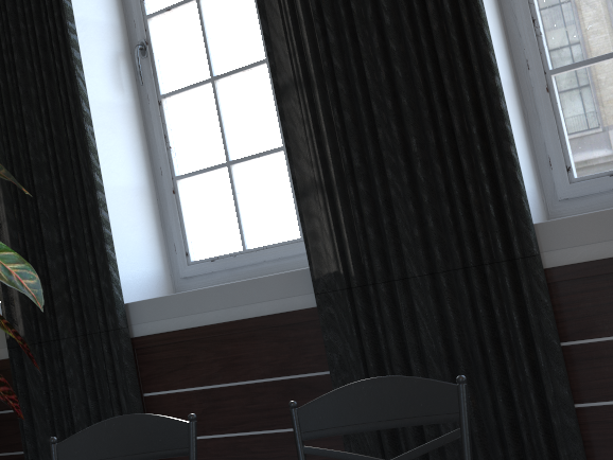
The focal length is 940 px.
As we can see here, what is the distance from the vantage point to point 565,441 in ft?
8.81

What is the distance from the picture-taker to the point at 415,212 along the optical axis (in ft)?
9.39

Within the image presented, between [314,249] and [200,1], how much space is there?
1.27m

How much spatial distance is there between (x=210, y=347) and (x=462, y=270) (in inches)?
39.6

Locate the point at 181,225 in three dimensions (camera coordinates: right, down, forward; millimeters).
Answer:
(-507, -19, 3800)

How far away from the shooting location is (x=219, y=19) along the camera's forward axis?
3.69 m

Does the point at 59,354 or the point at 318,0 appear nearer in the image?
the point at 318,0

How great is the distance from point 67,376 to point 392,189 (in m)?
1.51

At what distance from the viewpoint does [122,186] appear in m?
3.69

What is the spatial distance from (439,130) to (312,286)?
0.68 m

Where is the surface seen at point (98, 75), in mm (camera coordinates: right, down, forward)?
(-833, -617, 3685)

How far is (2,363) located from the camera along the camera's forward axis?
3868 mm

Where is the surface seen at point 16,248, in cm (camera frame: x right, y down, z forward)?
(-117, 8, 370)

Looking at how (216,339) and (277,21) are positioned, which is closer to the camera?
(277,21)

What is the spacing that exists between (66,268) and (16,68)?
819mm

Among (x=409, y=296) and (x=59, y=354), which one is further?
(x=59, y=354)

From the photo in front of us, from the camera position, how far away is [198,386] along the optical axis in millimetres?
3379

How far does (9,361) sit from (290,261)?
1282 millimetres

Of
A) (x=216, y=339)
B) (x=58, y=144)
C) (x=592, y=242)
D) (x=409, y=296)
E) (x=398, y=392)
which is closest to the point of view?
(x=398, y=392)

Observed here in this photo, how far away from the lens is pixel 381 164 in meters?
2.92

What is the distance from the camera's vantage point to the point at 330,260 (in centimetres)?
303

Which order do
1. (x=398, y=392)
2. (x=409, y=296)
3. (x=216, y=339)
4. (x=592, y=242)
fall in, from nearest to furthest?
1. (x=398, y=392)
2. (x=592, y=242)
3. (x=409, y=296)
4. (x=216, y=339)

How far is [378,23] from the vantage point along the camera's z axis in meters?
2.90
